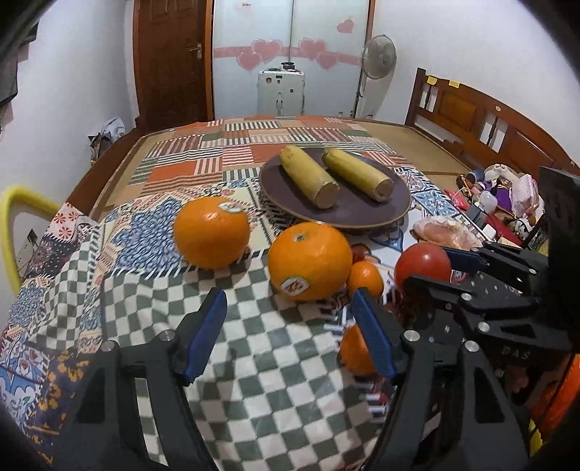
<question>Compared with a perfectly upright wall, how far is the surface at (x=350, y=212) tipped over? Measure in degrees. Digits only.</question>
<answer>85</answer>
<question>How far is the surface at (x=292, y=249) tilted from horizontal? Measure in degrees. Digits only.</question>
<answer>24</answer>
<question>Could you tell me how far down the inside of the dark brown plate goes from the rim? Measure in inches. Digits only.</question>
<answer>0.6</answer>
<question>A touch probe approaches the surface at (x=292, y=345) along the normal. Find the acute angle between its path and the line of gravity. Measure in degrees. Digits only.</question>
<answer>0</answer>
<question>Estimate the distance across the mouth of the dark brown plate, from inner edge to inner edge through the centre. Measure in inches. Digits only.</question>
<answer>7.0</answer>
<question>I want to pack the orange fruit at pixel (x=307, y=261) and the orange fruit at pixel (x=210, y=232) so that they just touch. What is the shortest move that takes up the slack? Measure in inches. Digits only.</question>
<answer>1.1</answer>
